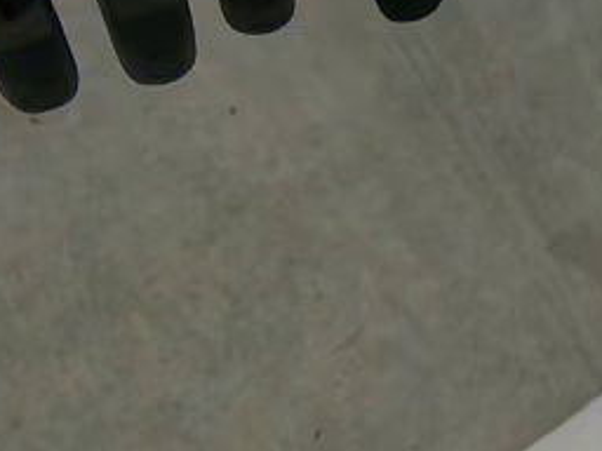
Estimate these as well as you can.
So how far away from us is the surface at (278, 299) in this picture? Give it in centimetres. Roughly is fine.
65 cm
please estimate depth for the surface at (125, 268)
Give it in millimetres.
640 mm
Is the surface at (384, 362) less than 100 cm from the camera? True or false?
true
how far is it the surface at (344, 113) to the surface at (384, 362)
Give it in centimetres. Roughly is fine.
18 cm
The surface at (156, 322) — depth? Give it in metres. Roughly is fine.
0.64 m
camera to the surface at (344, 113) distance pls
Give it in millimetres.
666 mm
